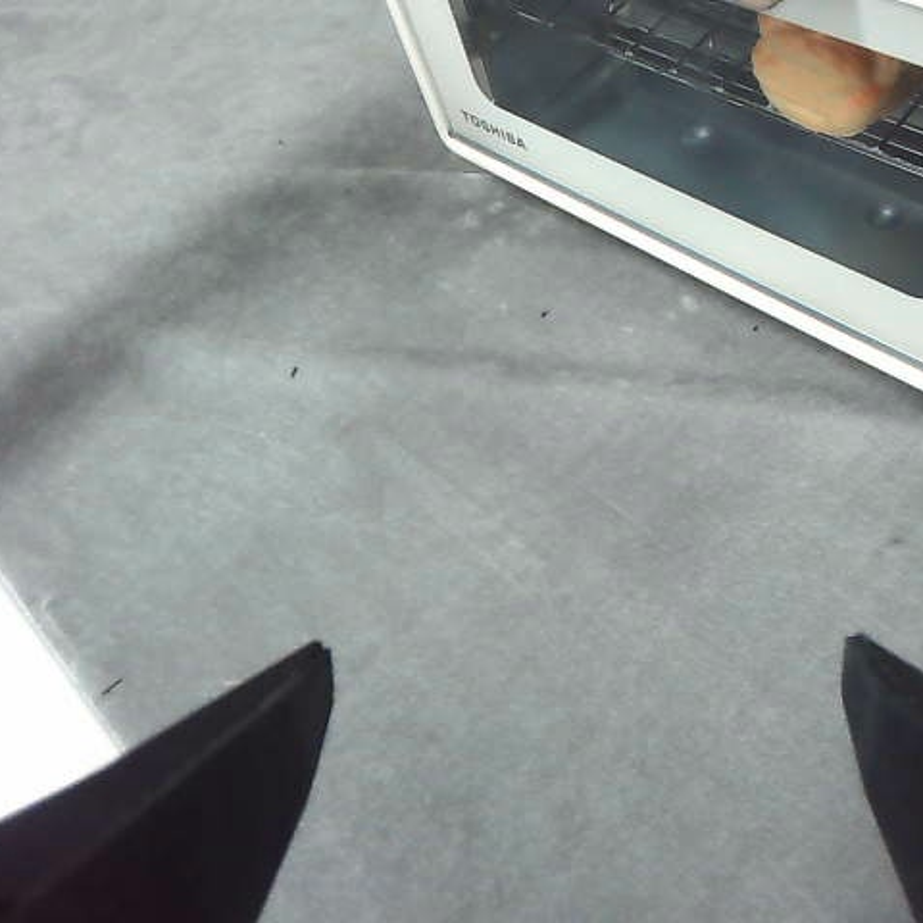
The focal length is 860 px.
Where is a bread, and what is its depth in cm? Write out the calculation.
Pixel: (829, 85)
Opposite edges: (752, 60), (895, 107)
Size in the image = √((895 − 752)² + (107 − 60)²) = 151 px
True size ≈ 5.0 cm
Depth = focal length × true size / size in the image = 860 × 5.0 / 151 = 28.5 cm
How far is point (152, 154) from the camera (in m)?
0.531
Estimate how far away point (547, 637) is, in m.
0.336
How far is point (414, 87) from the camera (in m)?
0.522
